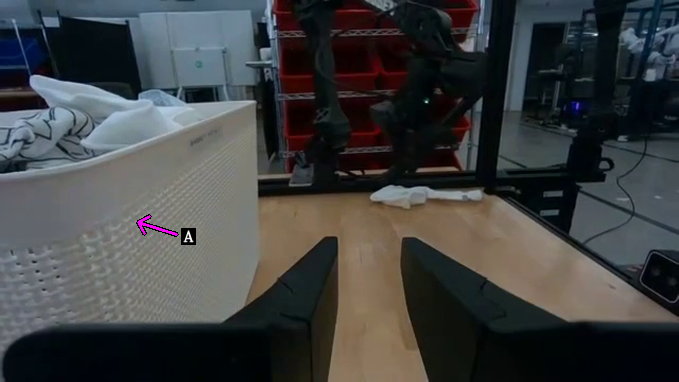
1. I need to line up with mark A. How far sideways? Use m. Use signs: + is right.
-0.100
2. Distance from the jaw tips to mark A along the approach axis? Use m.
0.040
